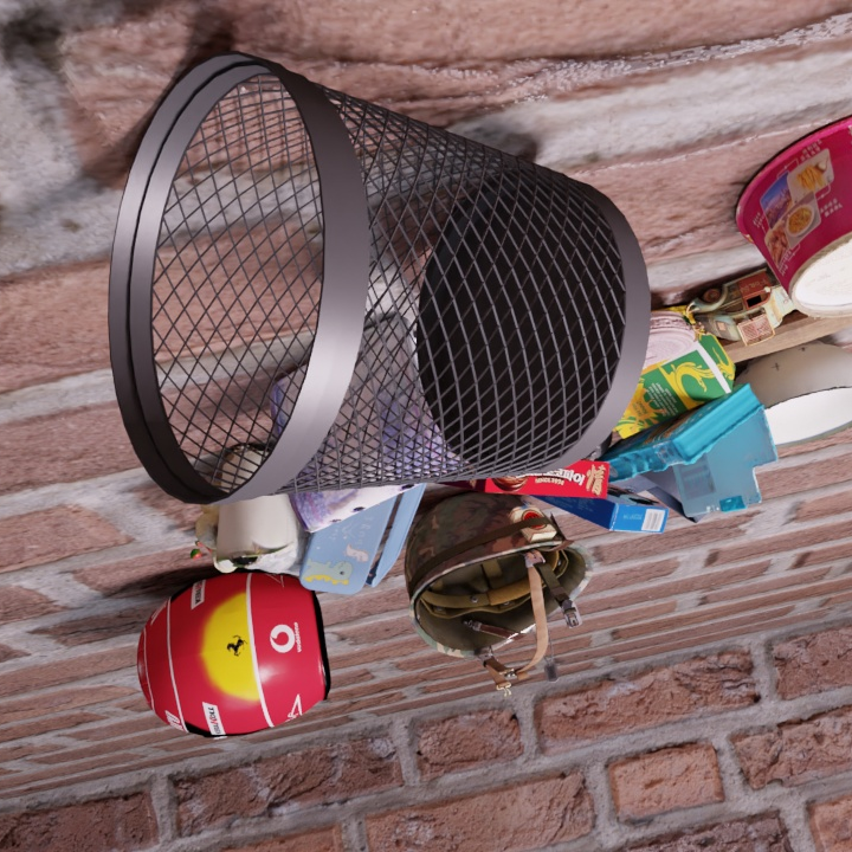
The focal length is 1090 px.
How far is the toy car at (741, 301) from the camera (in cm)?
89.4
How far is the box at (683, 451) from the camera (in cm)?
105.7
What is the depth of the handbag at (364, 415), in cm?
86.2
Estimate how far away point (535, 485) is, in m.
1.06
